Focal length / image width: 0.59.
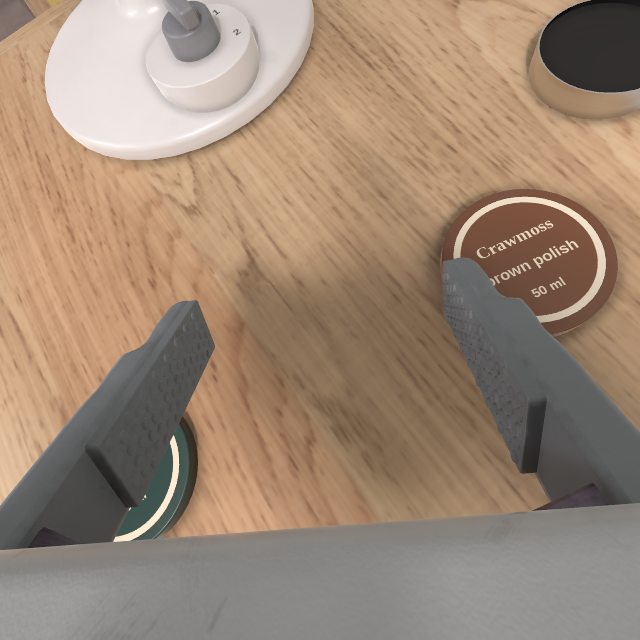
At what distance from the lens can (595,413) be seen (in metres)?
0.066

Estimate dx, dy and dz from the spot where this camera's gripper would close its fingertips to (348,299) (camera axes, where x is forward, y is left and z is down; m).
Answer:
(0.061, -0.015, -0.005)

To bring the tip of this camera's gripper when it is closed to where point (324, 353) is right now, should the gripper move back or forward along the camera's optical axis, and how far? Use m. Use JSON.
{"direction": "forward", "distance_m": 0.054}

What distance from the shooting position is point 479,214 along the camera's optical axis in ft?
0.616

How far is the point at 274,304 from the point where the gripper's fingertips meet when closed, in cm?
7.2

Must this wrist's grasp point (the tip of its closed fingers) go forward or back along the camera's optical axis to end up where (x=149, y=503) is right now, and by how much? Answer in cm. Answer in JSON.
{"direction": "forward", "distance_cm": 3.7}

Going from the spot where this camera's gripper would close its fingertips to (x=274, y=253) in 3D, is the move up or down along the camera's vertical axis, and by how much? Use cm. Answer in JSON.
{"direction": "up", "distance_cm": 3.2}

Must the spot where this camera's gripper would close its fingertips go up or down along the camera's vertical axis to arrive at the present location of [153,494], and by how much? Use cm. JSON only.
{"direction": "down", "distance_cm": 8.9}

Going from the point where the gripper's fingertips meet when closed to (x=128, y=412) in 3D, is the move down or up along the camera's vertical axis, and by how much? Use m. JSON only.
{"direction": "down", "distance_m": 0.029}

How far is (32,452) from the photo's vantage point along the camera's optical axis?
0.212 meters

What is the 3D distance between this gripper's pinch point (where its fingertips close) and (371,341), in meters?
0.060

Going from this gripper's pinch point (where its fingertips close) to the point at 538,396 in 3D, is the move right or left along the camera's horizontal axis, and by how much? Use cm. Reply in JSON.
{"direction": "right", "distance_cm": 4.1}

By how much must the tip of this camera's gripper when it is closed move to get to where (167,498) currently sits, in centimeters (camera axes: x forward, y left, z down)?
(3.6, 7.2, 9.0)

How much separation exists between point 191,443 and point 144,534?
0.044 metres

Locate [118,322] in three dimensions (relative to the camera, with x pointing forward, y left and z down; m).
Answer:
(0.229, 0.119, 0.001)

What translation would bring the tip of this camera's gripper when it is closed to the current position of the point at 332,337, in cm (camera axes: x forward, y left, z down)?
(5.6, -0.6, 1.5)

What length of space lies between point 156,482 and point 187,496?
0.64 inches

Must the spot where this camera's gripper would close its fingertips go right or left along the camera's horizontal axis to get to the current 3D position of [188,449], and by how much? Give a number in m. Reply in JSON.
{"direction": "left", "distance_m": 0.064}

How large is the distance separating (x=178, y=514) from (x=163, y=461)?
25 mm

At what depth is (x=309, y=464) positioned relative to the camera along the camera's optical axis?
18.4cm
